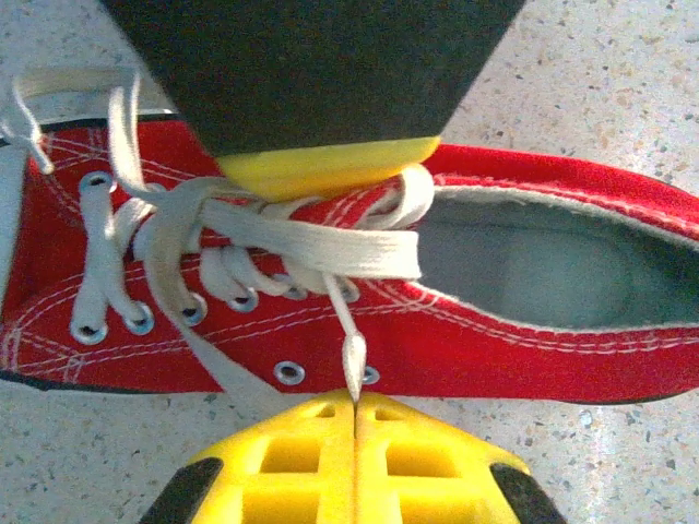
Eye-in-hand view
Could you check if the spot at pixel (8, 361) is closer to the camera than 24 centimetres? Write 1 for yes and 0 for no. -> 1
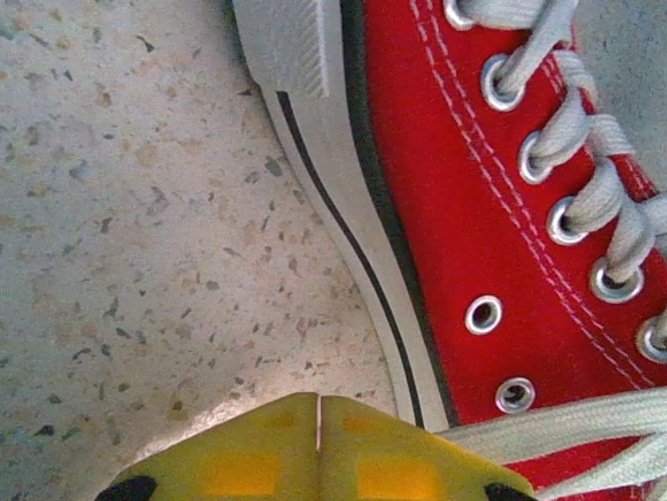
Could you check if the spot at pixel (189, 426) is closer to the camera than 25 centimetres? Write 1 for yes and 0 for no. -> 1
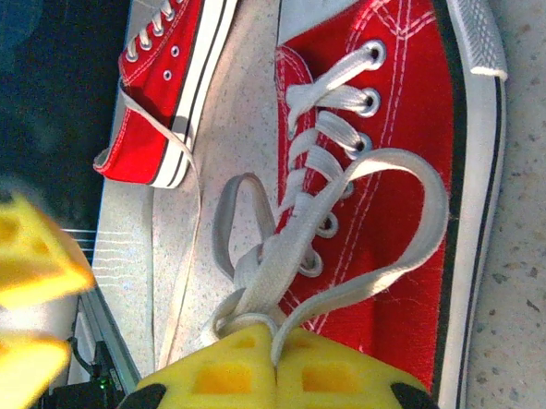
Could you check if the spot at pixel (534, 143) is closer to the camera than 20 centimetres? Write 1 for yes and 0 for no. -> 1
